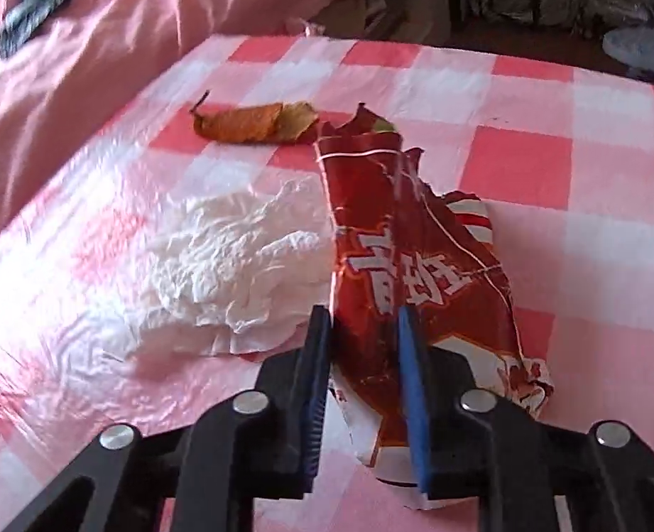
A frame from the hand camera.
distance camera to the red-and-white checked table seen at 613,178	18.1 cm
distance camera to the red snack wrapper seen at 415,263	13.3 cm
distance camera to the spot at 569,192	18.5 cm
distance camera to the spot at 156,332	18.5 cm
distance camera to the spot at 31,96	32.3 cm
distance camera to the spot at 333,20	54.2 cm
